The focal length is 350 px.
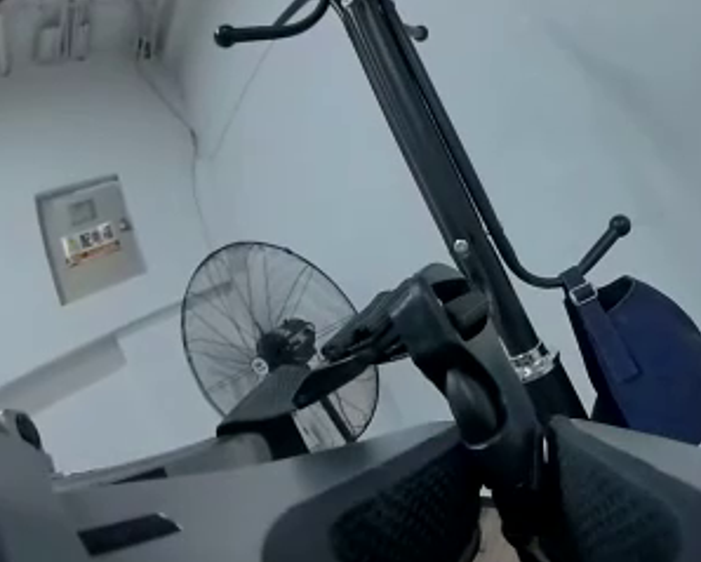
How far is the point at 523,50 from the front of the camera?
669mm

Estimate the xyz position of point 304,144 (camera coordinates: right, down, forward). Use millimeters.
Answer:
(-200, -522, 1413)

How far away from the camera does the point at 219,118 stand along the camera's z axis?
6.290 feet

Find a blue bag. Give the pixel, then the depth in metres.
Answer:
[648, 353], 0.229 metres

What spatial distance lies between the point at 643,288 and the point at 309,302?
1.221 metres

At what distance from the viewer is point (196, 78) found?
2.036 metres

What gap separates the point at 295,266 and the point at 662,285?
1180mm

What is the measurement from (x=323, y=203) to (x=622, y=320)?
1283 millimetres

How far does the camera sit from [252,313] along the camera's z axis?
4.643 ft

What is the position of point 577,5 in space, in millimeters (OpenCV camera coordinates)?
(437, -618, 537)

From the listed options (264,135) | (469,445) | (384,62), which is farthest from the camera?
(264,135)

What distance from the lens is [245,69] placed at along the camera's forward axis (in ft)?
5.251

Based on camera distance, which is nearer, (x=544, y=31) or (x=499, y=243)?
(x=499, y=243)

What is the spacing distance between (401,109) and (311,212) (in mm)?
1224

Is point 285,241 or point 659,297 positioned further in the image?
point 285,241

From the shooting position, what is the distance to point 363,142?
116.8cm

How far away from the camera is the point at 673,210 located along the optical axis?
0.531m

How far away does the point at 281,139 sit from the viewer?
1.528 meters
